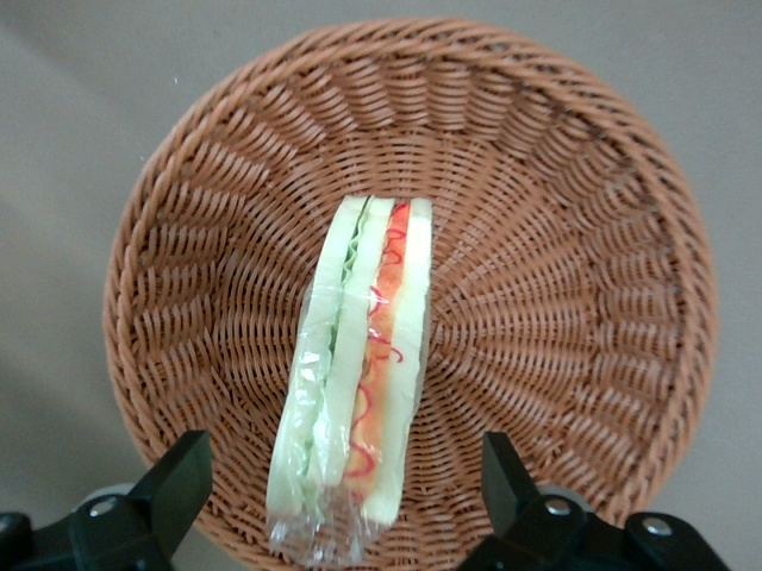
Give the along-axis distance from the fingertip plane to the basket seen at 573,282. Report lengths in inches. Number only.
3.9
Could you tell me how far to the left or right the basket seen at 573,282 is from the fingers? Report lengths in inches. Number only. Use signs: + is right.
+4.6
